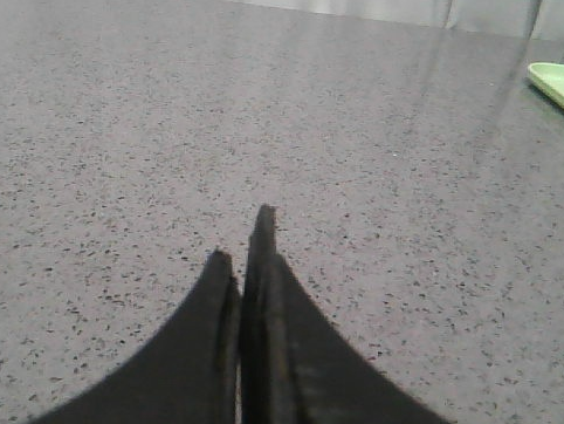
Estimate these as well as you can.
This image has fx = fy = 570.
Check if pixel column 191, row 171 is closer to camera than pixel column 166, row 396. no
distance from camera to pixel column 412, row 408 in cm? ~7.1 centimetres
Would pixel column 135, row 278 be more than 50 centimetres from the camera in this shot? no
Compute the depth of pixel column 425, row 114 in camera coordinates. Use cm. ~44.1 centimetres
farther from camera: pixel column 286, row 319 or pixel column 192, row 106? pixel column 192, row 106
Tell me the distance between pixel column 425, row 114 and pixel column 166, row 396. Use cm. ~40.5 centimetres
